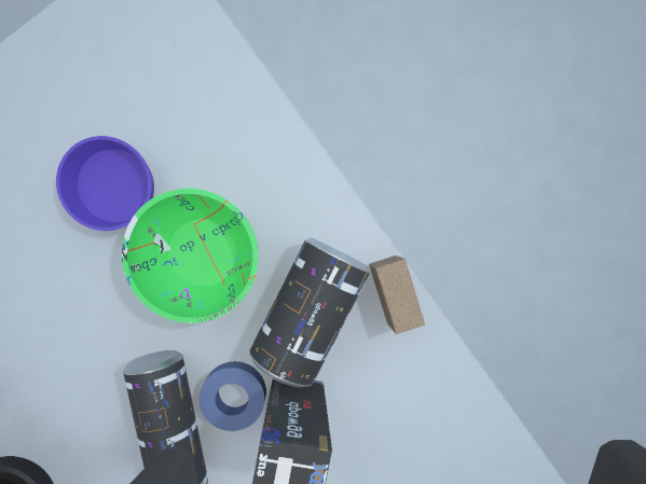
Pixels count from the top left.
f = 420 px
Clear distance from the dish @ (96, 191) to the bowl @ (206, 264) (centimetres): 1.0
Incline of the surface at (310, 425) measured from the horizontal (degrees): 90
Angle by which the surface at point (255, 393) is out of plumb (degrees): 90
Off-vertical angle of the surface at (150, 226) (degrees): 26
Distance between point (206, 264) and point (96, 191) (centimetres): 12.5
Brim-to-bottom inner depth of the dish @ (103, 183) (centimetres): 2.1
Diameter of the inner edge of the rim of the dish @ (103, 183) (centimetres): 7.9
